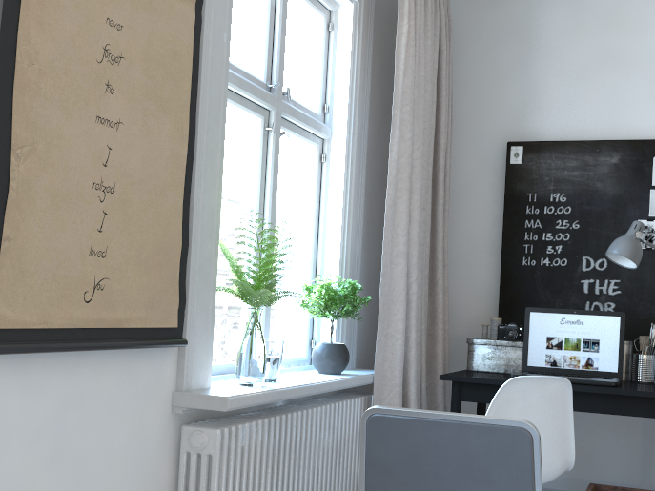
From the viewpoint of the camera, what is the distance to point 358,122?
378 cm

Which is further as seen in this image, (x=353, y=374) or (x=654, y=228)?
(x=654, y=228)

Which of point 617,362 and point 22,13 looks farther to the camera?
point 617,362

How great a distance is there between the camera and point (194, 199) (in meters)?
2.54

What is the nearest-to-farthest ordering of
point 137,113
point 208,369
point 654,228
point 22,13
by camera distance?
point 22,13, point 137,113, point 208,369, point 654,228

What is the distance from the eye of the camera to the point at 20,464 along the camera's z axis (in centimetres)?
193

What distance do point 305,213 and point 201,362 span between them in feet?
3.87

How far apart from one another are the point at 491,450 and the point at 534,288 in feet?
7.85

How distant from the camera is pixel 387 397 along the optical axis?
3612mm

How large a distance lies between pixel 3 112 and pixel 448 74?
2.88 m

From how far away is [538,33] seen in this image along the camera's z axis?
4318 millimetres

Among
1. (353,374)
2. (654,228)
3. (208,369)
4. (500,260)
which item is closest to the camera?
(208,369)

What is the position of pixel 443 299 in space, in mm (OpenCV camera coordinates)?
(565, 264, 4074)

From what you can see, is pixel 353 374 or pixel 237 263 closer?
pixel 237 263

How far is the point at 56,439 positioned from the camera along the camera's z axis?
204 centimetres

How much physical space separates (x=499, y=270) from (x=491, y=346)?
1.75 feet

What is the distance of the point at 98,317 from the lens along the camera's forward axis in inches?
83.6

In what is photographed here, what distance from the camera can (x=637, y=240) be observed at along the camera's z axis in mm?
3569

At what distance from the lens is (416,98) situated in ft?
12.4

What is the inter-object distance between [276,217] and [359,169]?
0.60 m

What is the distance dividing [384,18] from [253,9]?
3.69ft

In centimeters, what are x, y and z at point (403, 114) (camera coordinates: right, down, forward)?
(33, -57, 370)

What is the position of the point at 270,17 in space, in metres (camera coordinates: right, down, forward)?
(-0.21, -0.85, 3.24)
